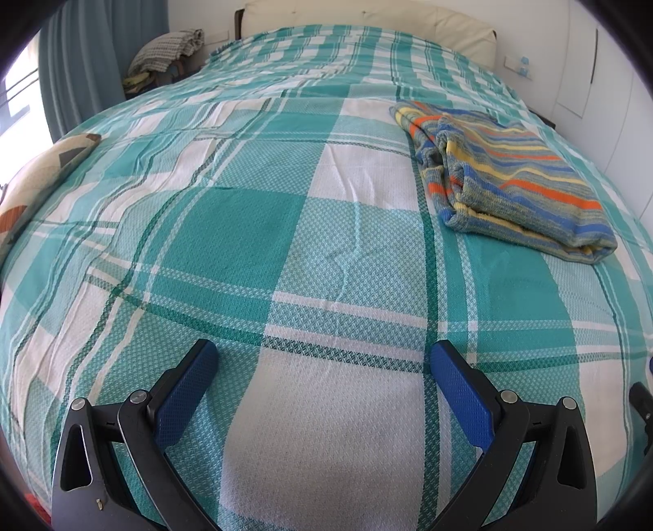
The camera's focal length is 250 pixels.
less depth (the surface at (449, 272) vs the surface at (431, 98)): The surface at (449, 272)
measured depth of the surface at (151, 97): 0.633 meters
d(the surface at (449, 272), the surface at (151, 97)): 1.125 meters
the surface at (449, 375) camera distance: 0.075 meters
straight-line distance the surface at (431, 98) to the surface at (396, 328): 0.410 meters
